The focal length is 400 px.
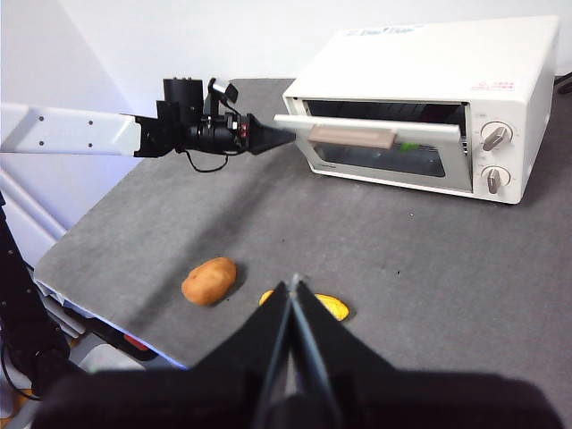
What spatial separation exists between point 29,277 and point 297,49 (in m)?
0.810

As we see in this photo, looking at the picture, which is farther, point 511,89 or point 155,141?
point 155,141

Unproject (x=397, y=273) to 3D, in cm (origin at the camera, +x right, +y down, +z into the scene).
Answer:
(15.5, 9.0, 60.2)

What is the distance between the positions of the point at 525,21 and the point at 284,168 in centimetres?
48.5

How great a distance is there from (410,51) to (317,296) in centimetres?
39.8

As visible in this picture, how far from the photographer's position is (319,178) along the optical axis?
0.804m

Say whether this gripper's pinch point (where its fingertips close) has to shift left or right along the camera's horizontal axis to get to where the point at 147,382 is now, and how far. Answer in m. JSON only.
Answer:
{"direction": "left", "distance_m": 0.020}

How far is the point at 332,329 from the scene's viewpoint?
0.314 ft

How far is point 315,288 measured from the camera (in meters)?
0.630

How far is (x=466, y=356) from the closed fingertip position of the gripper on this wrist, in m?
0.444

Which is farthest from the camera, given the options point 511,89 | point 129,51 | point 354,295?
point 129,51

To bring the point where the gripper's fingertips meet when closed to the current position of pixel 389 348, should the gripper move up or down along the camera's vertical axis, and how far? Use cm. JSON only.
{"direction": "down", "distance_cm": 15.1}

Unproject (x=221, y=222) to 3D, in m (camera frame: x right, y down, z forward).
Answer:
(-0.145, 0.018, 0.809)

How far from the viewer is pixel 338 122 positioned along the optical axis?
613 millimetres

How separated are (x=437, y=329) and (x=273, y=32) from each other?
84.6 centimetres

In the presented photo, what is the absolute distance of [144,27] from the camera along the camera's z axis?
50.55 inches

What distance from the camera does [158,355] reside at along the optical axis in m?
0.659

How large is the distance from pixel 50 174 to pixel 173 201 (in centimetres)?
86.8

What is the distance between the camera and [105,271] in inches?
32.14

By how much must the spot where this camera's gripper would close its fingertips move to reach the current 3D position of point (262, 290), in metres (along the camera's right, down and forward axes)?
(-0.051, 0.102, 0.526)

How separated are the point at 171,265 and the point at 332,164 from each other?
360 millimetres

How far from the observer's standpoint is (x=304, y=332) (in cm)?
9.7

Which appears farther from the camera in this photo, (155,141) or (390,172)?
(390,172)

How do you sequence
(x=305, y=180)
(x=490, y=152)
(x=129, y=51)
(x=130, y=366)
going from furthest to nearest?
(x=129, y=51) > (x=305, y=180) > (x=130, y=366) > (x=490, y=152)

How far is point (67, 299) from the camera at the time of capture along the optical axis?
0.794 meters

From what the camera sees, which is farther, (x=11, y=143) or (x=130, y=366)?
(x=130, y=366)

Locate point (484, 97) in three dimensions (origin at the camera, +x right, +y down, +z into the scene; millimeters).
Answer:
(233, -140, 492)
